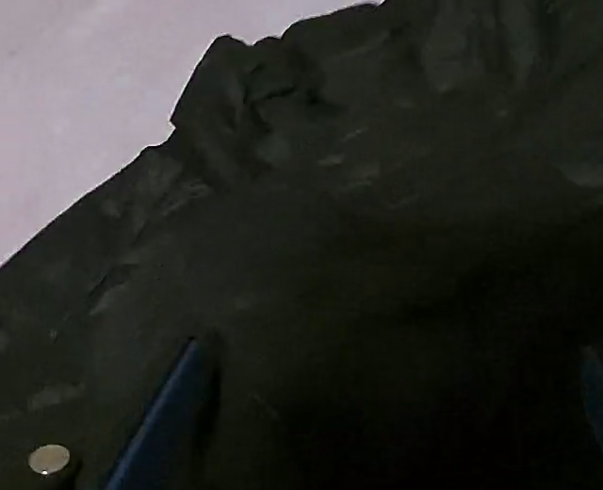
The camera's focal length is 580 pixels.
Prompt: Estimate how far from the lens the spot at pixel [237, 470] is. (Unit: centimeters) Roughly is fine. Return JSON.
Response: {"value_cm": 13}

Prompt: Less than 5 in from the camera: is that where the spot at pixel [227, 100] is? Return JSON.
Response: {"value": false}

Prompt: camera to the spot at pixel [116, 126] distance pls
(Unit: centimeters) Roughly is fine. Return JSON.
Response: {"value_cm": 28}

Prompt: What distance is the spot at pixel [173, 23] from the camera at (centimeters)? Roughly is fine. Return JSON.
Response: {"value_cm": 32}

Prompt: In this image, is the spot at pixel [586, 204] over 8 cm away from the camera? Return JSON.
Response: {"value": true}

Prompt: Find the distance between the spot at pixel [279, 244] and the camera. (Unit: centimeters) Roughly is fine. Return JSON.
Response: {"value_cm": 16}

